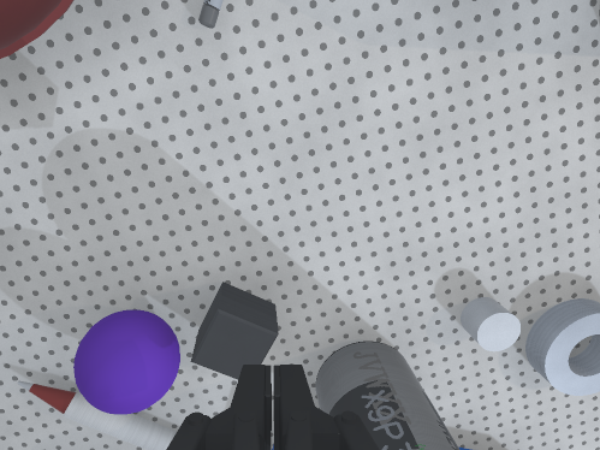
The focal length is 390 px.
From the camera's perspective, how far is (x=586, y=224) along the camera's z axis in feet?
0.840

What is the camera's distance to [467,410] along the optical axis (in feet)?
0.951

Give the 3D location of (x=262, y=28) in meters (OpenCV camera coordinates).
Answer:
(-0.021, -0.102, 0.201)

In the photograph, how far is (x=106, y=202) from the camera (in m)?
0.216

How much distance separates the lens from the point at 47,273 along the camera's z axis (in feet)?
0.732

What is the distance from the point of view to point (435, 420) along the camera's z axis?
0.661 ft

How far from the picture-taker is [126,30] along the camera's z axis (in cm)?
19.3

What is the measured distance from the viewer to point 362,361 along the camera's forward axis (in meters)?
0.238

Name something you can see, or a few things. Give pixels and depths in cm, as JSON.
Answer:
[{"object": "marker", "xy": [102, 421], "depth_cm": 23.9}, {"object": "can", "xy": [403, 430], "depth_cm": 18.7}, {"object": "cube", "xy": [235, 331], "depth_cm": 20.8}, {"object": "ball", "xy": [126, 361], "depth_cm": 19.0}, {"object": "cap", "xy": [489, 324], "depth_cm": 24.5}]

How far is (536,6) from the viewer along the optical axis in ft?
0.704
